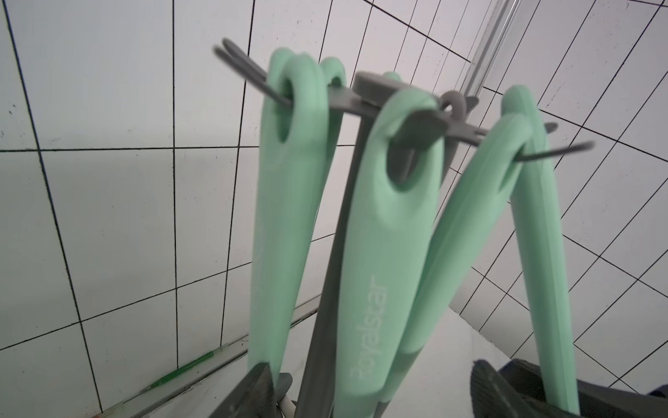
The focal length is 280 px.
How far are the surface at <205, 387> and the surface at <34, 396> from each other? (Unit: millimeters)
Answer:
My estimate is 149 mm.
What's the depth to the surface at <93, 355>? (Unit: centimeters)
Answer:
About 32.0 cm from the camera.
